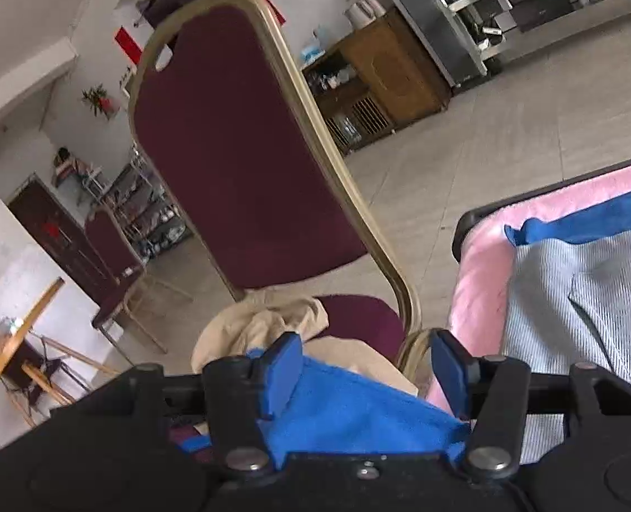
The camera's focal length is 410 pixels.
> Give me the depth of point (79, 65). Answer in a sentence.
The range from the camera to point (79, 65) is 3522 millimetres.
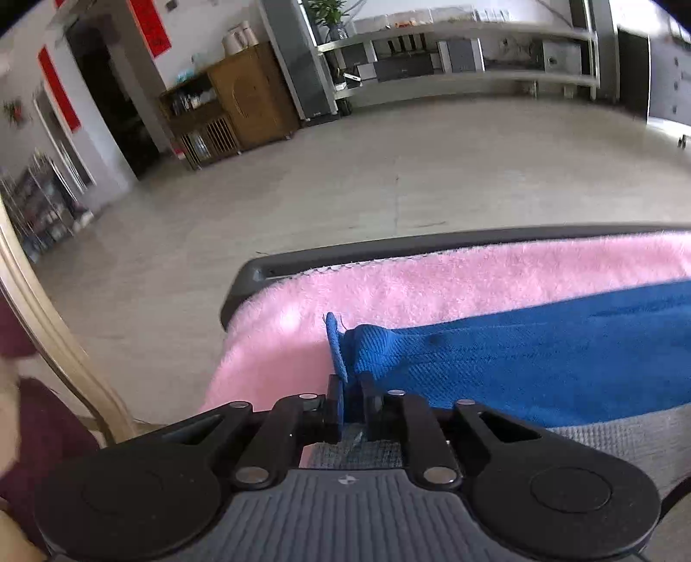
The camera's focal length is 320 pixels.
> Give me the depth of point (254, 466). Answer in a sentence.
The range from the camera to point (254, 466) is 63 millimetres.
